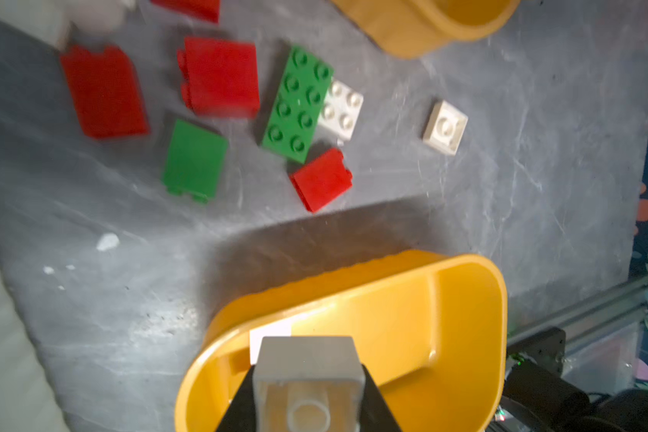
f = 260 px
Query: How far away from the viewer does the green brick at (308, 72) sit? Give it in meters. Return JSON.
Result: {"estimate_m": 0.173}
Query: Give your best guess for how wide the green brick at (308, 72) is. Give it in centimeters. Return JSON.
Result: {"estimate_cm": 3.1}
